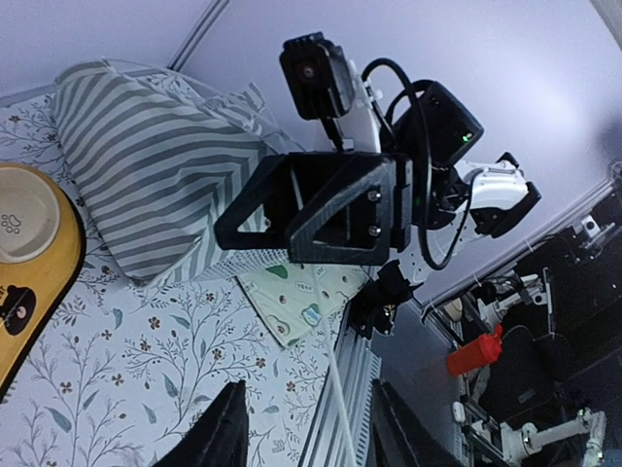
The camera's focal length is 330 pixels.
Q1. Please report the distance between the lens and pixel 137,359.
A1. Pixel 137,359 sits about 33.5 cm away.

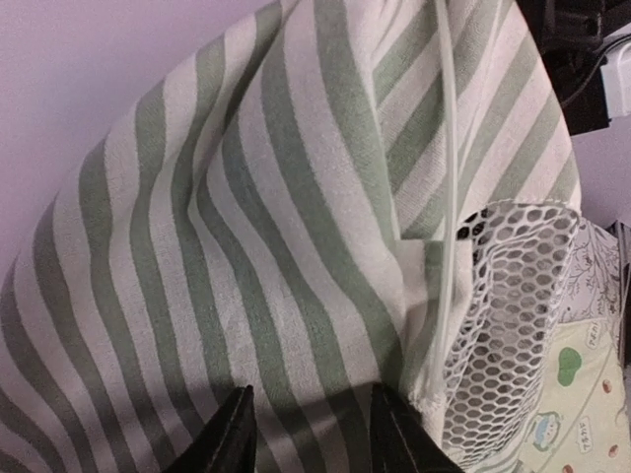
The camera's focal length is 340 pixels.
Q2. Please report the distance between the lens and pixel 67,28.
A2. Pixel 67,28 sits about 26.3 cm away.

